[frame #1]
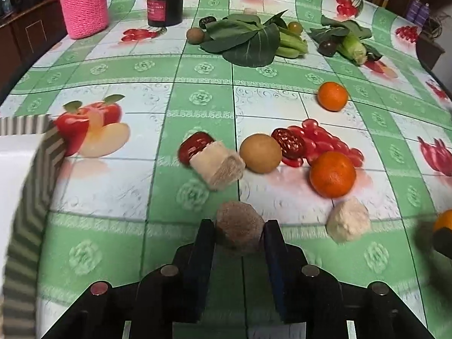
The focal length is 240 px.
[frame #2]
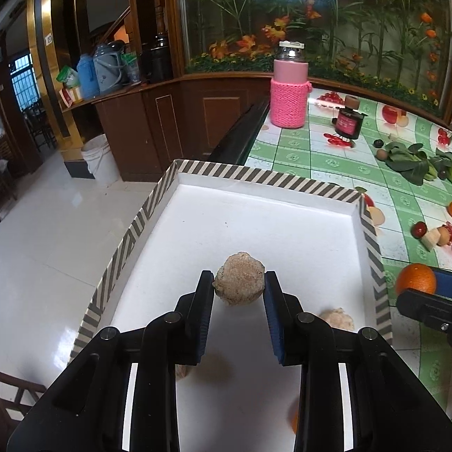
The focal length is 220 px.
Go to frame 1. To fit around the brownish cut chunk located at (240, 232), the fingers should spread 0.9 inches.
